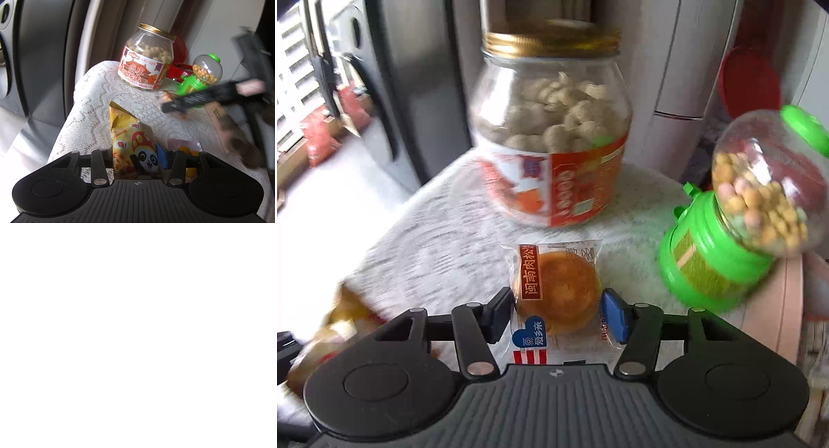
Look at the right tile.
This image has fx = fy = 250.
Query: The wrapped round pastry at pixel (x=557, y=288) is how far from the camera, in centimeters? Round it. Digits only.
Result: 13
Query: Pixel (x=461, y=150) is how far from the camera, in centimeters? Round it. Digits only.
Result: 55
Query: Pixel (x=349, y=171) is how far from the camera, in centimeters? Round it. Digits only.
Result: 108
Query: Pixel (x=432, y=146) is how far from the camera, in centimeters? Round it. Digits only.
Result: 62
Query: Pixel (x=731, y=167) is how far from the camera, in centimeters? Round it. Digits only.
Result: 11
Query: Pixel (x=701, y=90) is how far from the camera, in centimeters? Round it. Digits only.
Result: 41
